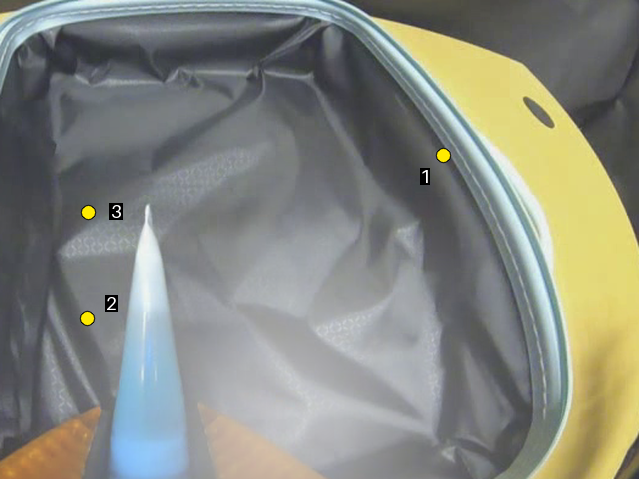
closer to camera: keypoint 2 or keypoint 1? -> keypoint 2
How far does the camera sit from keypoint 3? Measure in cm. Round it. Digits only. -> 16
